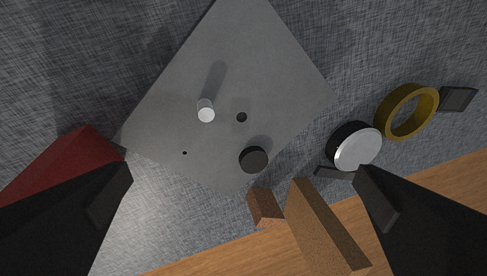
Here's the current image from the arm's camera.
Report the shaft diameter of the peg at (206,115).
1.5 cm
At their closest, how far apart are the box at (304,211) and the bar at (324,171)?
1.3 cm
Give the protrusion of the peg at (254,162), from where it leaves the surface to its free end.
1.1 cm
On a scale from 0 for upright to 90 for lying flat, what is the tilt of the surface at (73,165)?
0 degrees
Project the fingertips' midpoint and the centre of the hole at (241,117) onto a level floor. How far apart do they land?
4.5 cm
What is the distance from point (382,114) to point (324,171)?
13.1 cm
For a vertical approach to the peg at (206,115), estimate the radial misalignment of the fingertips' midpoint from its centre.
1.9 cm
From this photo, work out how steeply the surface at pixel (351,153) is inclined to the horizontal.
0 degrees
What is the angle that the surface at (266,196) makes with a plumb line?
0 degrees
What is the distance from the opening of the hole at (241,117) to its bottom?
0.9 cm
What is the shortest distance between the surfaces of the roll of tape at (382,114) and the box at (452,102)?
1.9 cm
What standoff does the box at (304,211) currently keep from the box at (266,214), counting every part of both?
3.9 cm
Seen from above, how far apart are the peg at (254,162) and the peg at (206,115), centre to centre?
9.4 cm
